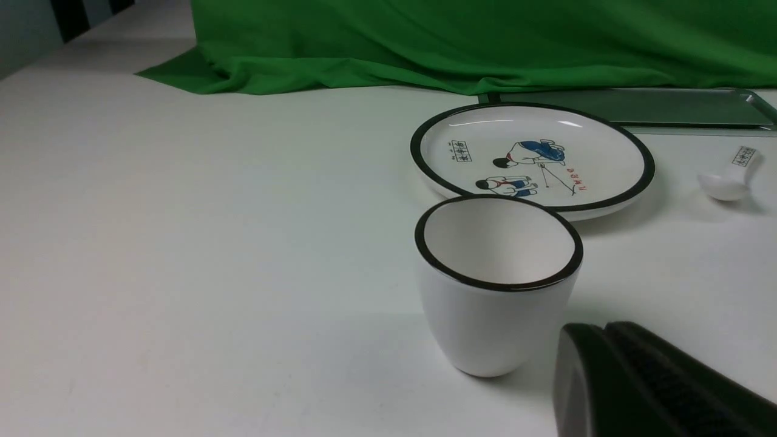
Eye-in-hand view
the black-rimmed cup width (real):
69 mm
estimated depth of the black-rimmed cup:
294 mm
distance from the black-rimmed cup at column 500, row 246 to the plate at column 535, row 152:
212 mm
